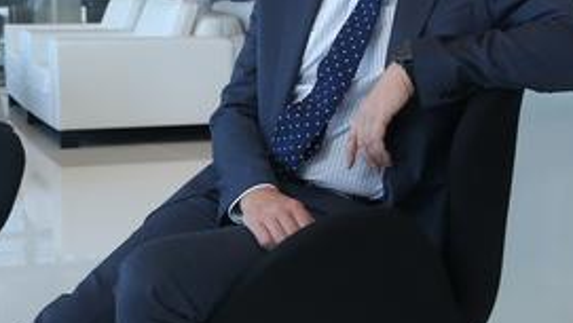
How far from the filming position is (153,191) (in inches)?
229

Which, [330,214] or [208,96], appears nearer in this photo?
[330,214]

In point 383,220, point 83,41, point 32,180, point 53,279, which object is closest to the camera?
point 383,220

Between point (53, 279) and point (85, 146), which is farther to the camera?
point (85, 146)

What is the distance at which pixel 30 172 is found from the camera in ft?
21.3

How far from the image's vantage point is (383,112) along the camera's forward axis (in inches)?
78.1

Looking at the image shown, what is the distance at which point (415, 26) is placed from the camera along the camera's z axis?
212 centimetres

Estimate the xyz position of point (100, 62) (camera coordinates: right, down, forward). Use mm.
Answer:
(-1118, -600, 7286)

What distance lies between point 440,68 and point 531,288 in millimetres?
1465

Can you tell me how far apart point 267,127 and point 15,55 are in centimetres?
725

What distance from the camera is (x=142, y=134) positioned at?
7738 millimetres

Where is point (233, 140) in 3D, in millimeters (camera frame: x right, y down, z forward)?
(-98, -40, 2252)

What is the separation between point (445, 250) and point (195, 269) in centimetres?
43

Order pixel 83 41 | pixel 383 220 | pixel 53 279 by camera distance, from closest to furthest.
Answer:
pixel 383 220 < pixel 53 279 < pixel 83 41

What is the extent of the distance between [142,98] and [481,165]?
556 cm

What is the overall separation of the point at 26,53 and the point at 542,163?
19.4ft

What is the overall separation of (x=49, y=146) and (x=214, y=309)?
18.5 ft

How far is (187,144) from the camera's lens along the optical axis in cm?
740

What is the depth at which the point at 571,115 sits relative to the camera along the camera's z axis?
3149mm

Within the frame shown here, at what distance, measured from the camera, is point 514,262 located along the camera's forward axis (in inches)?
132

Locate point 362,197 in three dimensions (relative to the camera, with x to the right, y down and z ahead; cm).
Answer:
(14, 7, 220)

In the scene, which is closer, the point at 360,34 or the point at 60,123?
the point at 360,34

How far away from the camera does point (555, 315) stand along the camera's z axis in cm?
318
